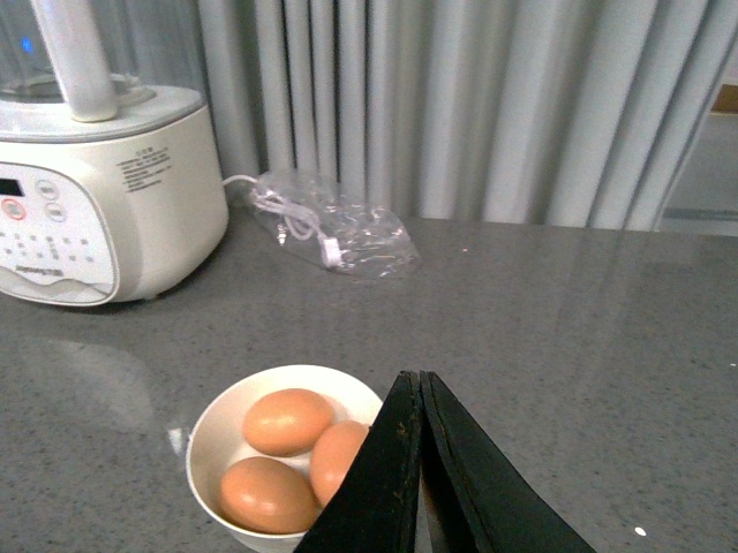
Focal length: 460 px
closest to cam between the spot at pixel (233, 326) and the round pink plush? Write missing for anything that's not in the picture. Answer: missing
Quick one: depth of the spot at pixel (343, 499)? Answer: approx. 6.4 cm
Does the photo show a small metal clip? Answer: nope
